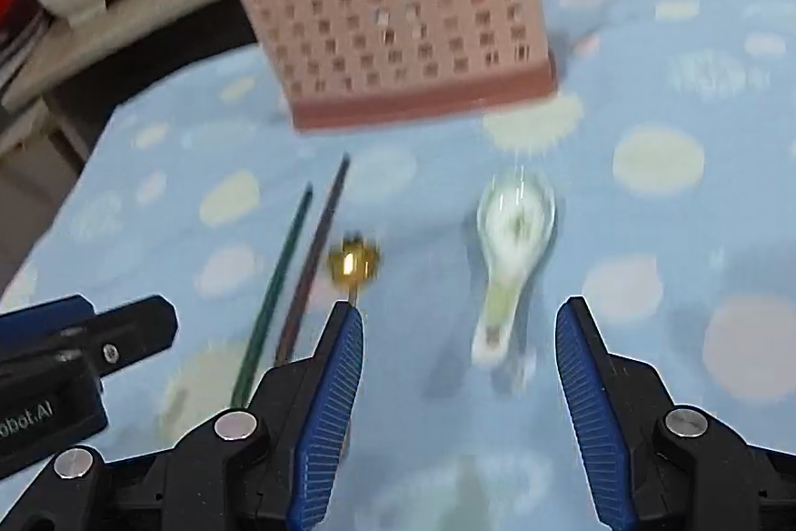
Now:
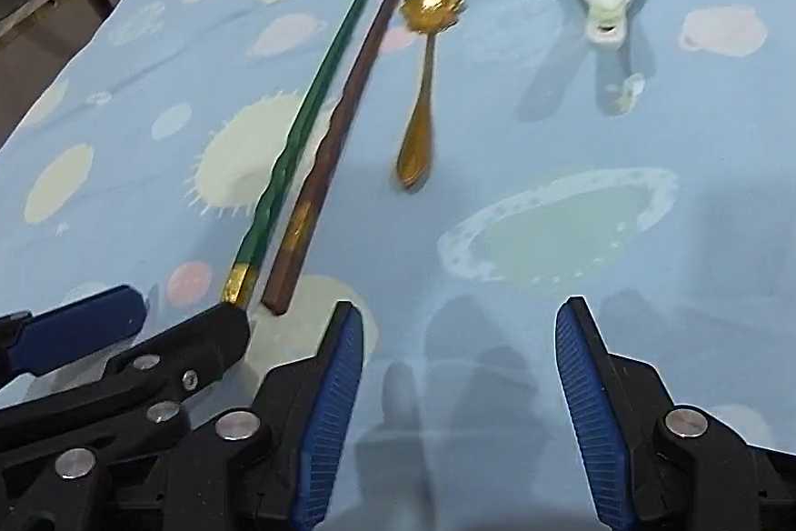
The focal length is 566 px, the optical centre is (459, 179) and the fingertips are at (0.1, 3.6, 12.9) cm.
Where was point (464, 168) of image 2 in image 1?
[378, 446]
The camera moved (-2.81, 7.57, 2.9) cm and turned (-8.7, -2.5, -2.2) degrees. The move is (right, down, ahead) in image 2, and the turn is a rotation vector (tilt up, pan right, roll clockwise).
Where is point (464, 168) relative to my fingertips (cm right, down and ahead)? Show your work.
Same point in image 1: (378, 446)
Lens distortion: too large to triangulate
Depth by eye ≈ 19.0 cm
Right of the camera = (x − centre x) × depth / focal length = (464 − 459) × 19.0 / 566 = 0.2 cm
Down from the camera = (y − centre y) × depth / focal length = (168 − 179) × 19.0 / 566 = -0.4 cm
Offset = (right, down, depth) − fingertips = (0.2, -0.4, 19.0) − (0.1, 3.6, 12.9) = (0.1, -4.0, 6.1) cm
Would the fingertips close on that exact spot? no
